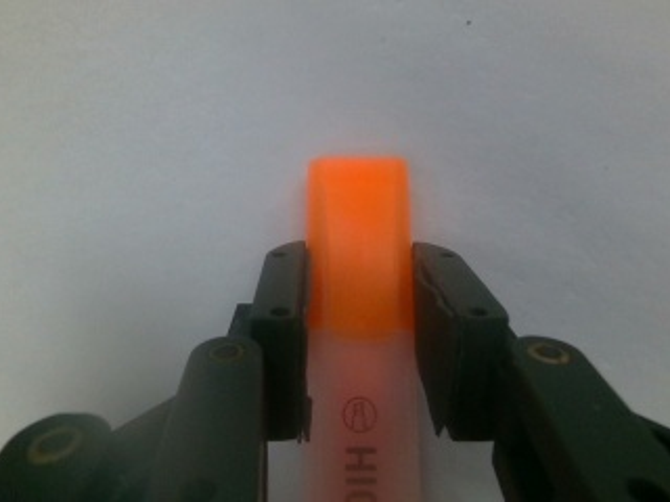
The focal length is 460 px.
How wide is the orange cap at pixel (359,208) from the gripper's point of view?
1.9 cm
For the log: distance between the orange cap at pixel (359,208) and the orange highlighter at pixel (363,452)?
4.4 cm
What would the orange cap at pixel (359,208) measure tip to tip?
3.4 cm
